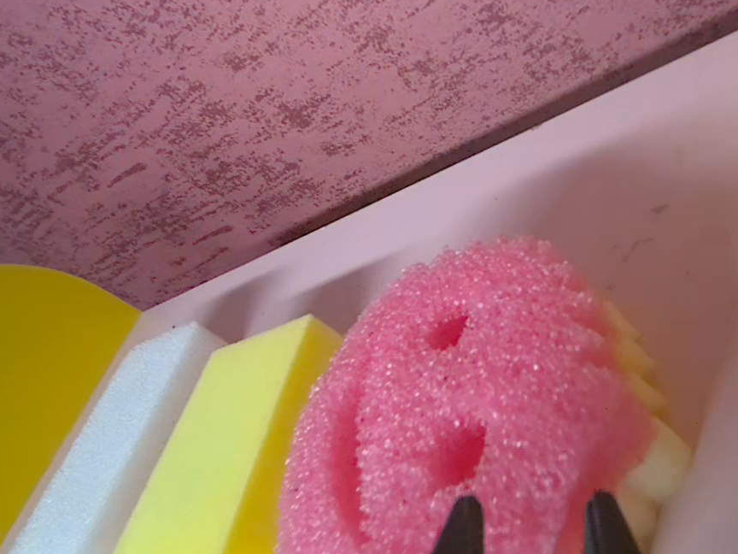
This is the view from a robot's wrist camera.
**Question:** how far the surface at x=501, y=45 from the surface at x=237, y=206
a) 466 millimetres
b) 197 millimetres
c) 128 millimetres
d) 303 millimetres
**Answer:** d

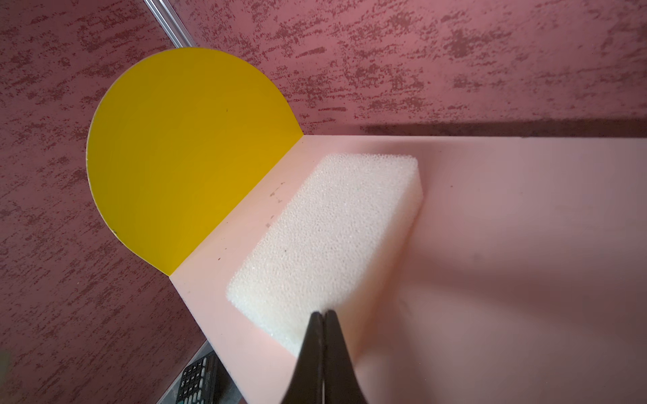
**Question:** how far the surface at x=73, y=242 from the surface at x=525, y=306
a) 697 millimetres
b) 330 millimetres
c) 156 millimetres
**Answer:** a

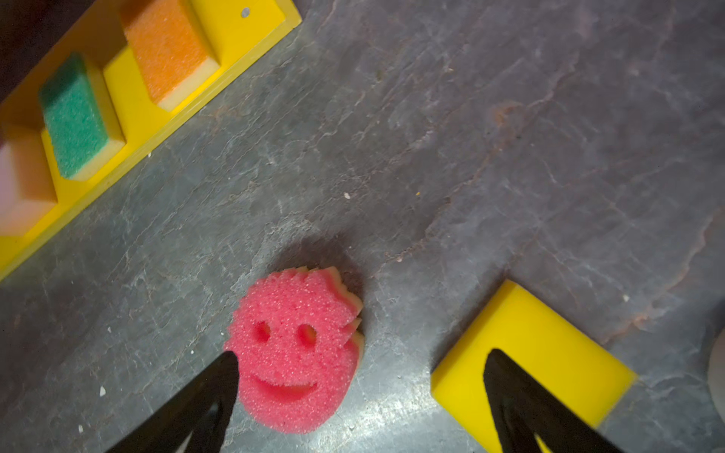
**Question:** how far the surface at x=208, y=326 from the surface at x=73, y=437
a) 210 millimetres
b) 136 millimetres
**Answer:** a

